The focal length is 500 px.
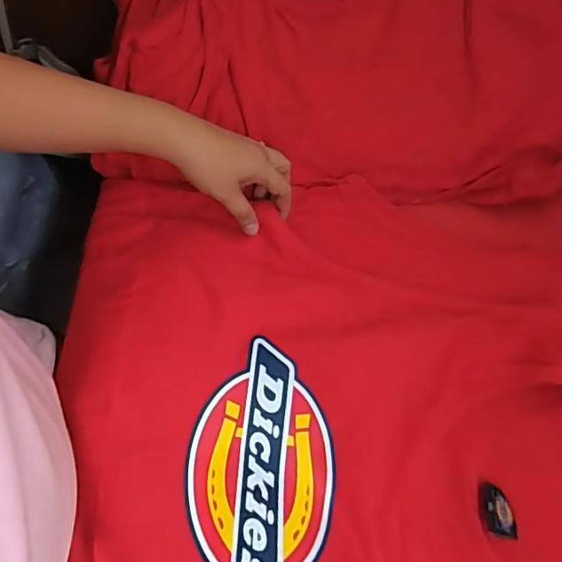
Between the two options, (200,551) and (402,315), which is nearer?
(200,551)

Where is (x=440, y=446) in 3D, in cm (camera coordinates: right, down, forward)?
(14.0, 14.5, 50.1)

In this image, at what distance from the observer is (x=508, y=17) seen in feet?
1.855

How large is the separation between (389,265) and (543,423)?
19.6 cm

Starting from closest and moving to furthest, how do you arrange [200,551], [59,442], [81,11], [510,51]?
1. [59,442]
2. [200,551]
3. [510,51]
4. [81,11]

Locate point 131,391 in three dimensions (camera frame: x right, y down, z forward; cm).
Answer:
(-14.3, 10.3, 47.3)

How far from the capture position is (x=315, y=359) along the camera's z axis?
1.688 ft

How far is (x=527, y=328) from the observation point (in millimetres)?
538

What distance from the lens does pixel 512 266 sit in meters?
0.564

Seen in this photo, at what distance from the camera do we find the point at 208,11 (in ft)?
1.773

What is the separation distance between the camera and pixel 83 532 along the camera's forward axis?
439 millimetres

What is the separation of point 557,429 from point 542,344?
7.6cm

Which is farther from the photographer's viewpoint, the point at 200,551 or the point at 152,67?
the point at 152,67

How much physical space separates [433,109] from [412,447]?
35.7cm

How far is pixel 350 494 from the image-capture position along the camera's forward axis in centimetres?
48.7

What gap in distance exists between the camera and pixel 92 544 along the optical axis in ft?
1.435

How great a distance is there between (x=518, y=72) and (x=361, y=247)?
0.257 metres

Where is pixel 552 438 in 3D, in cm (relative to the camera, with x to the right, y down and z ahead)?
(24.4, 13.8, 51.9)

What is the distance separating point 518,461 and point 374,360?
14.8 cm

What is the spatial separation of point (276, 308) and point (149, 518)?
0.219 metres

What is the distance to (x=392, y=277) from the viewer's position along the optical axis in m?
0.547

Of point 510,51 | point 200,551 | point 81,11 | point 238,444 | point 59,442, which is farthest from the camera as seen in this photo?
point 81,11

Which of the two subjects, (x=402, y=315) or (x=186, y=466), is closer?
(x=186, y=466)
